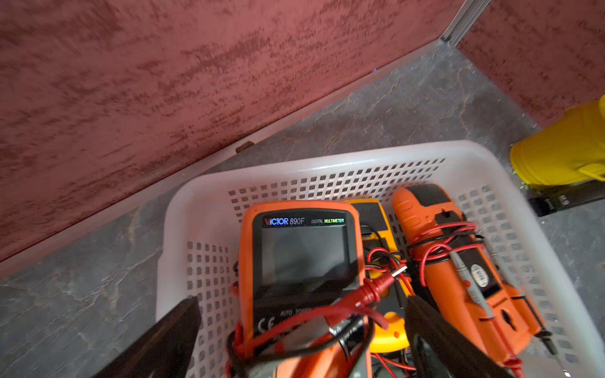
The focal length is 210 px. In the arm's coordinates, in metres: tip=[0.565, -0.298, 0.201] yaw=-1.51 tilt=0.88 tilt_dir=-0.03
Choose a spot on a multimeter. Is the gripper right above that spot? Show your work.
Multimeter: at (301, 249)
Spot straight below the gripper: (295, 302)
Offset right in the image ≈ 0.004 m
Offset up in the image ≈ 0.028 m
Image right, in the arm's axes = (cos(yaw), sin(yaw)) = (cos(-1.51), sin(-1.51)) = (0.061, -0.998)
Image up, in the arm's axes = (-sin(yaw), cos(yaw)) = (0.998, 0.061)
Move = offset right * image right + offset up * image up = 0.004 * (0.061, -0.998) + 0.028 * (0.998, 0.061) = (0.028, -0.002) m
Goal = tip + move = (0.565, -0.298) + (0.028, -0.002) = (0.593, -0.300) m
Distance to move = sqrt(0.028^2 + (-0.002)^2) = 0.028 m
Lined up (within 0.02 m)? 0.028 >= 0.02, so no
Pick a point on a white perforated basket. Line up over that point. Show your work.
White perforated basket: at (209, 205)
Spot straight below the gripper: (295, 302)
Offset right in the image ≈ -0.078 m
Offset up in the image ≈ 0.074 m
Image right, in the arm's axes = (cos(yaw), sin(yaw)) = (cos(-1.51), sin(-1.51)) = (0.061, -0.998)
Image up, in the arm's axes = (-sin(yaw), cos(yaw)) = (0.998, 0.061)
Move = offset right * image right + offset up * image up = -0.078 * (0.061, -0.998) + 0.074 * (0.998, 0.061) = (0.069, 0.082) m
Goal = tip + move = (0.565, -0.298) + (0.069, 0.082) = (0.634, -0.216) m
Distance to move = sqrt(0.069^2 + 0.082^2) = 0.107 m
Lined up before moving (within 0.02 m)? 0.107 >= 0.02, so no
